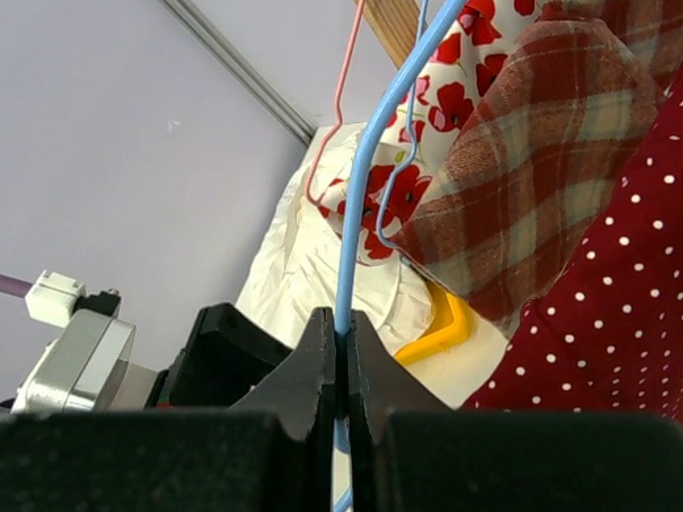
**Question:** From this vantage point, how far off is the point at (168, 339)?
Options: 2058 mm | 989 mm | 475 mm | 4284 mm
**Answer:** 989 mm

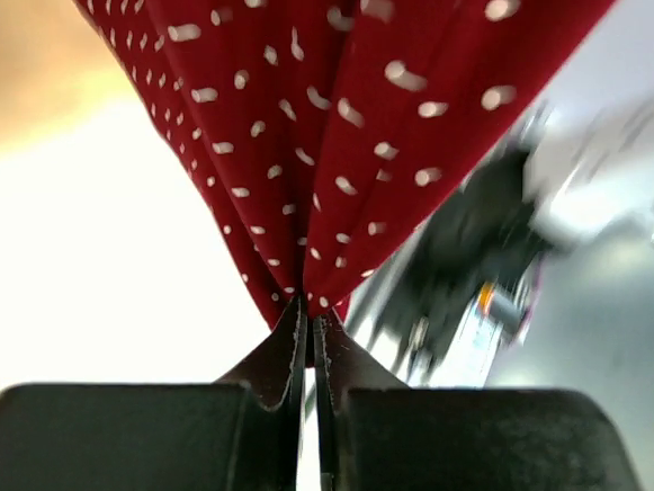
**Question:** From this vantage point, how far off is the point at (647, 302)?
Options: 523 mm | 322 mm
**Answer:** 523 mm

